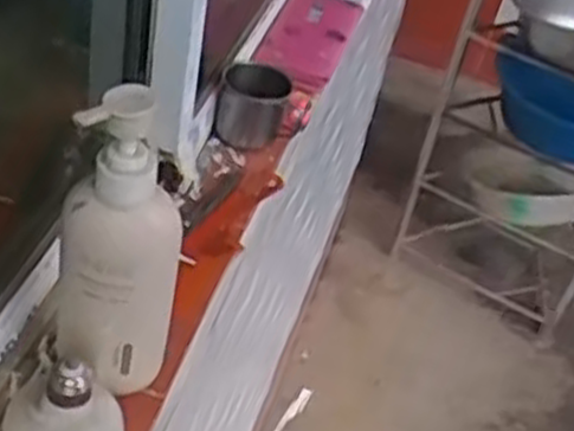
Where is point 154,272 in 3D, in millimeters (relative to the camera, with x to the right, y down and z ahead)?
(-83, 36, 587)

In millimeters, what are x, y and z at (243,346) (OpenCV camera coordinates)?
(-64, 190, 1372)

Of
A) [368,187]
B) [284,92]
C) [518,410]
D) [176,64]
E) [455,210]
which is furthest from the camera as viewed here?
[368,187]

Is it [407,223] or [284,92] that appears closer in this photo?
[284,92]

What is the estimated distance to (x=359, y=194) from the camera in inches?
91.95

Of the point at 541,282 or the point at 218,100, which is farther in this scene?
the point at 541,282

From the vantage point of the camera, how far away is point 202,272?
2.624 ft

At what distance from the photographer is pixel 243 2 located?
1.093 m

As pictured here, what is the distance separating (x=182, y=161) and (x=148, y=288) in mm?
273

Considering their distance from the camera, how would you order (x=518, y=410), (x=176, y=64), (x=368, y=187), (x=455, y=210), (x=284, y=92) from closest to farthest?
(x=176, y=64) → (x=284, y=92) → (x=518, y=410) → (x=455, y=210) → (x=368, y=187)

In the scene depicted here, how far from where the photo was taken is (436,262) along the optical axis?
2.167m

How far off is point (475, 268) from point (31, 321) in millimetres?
1587

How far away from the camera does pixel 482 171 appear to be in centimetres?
204.2

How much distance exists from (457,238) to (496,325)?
21.3 cm

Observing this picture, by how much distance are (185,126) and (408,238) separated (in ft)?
4.469

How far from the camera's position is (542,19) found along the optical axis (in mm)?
1766

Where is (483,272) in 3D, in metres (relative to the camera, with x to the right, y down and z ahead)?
(0.439, 0.129, 2.163)

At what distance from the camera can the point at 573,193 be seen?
6.542 feet

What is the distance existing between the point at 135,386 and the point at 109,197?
155 millimetres

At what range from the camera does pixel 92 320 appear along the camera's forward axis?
1.985 ft

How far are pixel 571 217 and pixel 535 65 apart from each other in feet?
1.182

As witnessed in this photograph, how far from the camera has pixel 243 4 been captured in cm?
108.7

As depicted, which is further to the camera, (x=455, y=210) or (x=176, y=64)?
(x=455, y=210)
